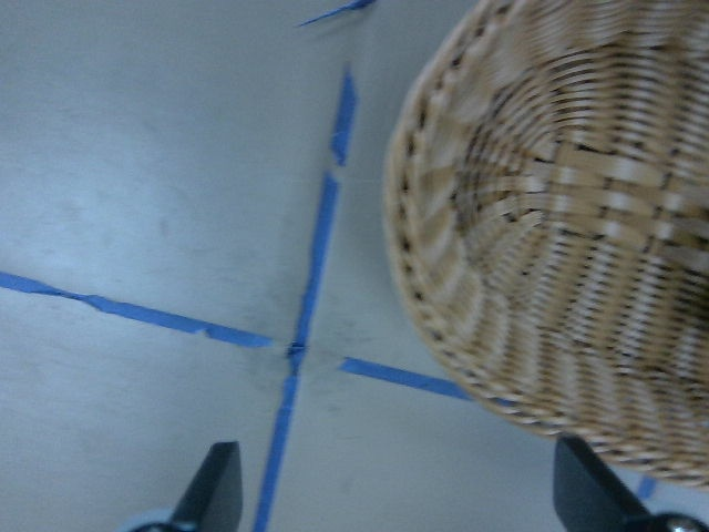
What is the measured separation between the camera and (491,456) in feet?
1.082

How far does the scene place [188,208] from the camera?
302mm

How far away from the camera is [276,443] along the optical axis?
0.335 m

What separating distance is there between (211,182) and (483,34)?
168 millimetres

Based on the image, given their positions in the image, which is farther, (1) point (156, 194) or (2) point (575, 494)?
(1) point (156, 194)

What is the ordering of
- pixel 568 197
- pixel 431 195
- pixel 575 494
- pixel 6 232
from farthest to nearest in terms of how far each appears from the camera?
pixel 6 232 > pixel 568 197 > pixel 431 195 > pixel 575 494

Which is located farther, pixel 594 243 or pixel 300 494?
pixel 300 494

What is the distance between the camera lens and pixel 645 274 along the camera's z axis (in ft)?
0.966

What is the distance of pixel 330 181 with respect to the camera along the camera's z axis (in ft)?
0.964

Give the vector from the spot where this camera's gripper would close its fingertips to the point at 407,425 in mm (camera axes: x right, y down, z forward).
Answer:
(18, 44, 168)

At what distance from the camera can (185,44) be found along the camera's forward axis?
280mm

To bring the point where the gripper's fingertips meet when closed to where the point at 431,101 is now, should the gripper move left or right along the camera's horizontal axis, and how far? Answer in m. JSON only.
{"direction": "right", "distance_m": 0.020}

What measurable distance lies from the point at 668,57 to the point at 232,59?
23.3cm

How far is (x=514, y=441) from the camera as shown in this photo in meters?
0.327

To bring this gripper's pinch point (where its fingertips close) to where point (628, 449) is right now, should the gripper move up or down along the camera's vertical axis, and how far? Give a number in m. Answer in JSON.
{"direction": "down", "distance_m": 0.037}

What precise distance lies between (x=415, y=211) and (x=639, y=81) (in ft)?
0.479

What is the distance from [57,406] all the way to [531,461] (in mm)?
312

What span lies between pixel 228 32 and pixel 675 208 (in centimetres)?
26.5

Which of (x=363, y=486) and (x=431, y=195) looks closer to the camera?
(x=431, y=195)

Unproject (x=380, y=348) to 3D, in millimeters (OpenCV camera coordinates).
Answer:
(12, 53, 316)

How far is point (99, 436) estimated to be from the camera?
34.0 centimetres

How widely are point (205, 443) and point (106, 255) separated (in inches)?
5.40

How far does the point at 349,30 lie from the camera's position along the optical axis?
27.5cm

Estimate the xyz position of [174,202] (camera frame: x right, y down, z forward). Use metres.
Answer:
(-0.110, -0.035, 0.301)

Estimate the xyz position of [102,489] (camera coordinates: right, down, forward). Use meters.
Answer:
(-0.178, 0.156, 0.350)

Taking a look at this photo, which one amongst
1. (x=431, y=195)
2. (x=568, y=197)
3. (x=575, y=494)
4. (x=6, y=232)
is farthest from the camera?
(x=6, y=232)

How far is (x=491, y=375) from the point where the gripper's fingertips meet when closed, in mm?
113
